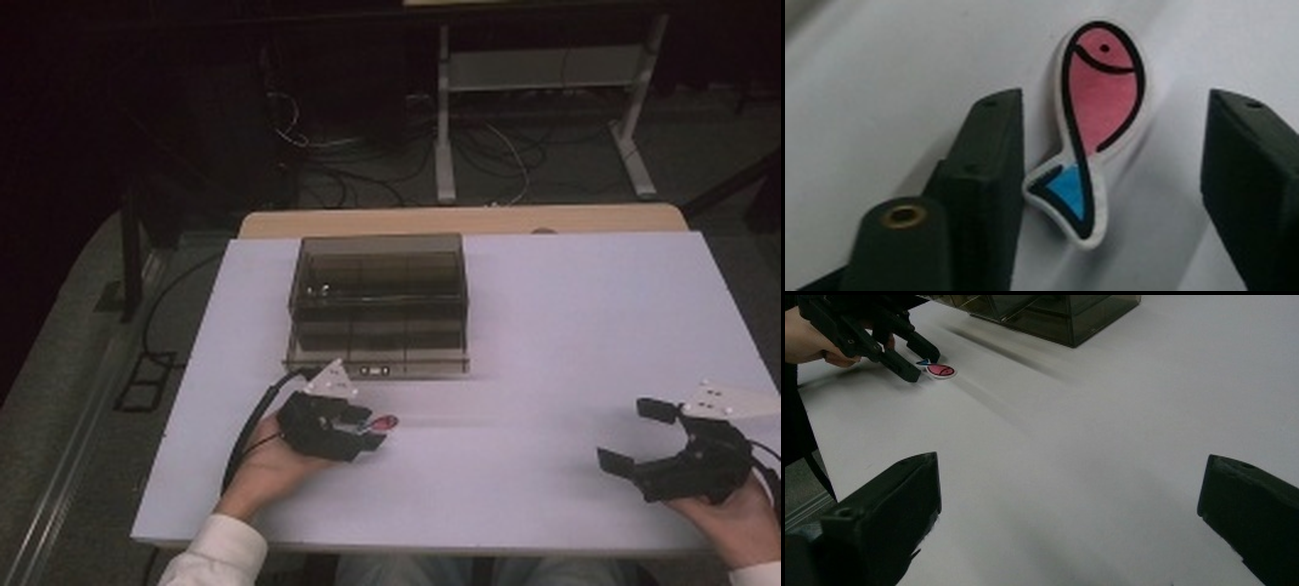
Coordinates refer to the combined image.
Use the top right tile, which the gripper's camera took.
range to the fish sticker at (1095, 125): 11 cm
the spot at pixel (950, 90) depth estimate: 12 cm
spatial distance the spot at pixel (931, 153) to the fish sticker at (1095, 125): 4 cm
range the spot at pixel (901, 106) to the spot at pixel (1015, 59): 3 cm
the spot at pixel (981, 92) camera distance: 12 cm
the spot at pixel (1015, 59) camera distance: 12 cm
